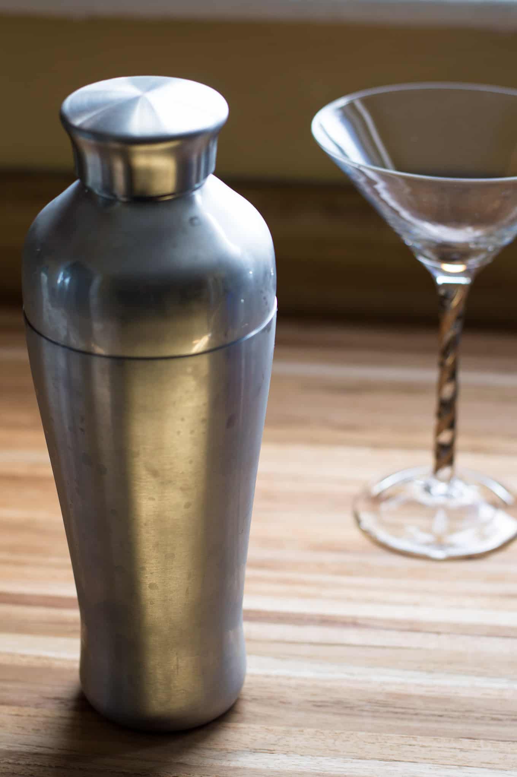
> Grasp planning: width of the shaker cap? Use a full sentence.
The breadth of the shaker cap is about 4.6 centimeters.
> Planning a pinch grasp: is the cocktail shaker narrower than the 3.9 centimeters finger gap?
No
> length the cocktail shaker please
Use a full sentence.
The true length of the cocktail shaker, not its pixel size, is 21.2 centimeters.
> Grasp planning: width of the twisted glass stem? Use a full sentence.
The width of the twisted glass stem is 0.9 centimeters.
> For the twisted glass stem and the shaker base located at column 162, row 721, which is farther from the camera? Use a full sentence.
Between the twisted glass stem and the shaker base located at column 162, row 721, the one lying at greater depth is the twisted glass stem.
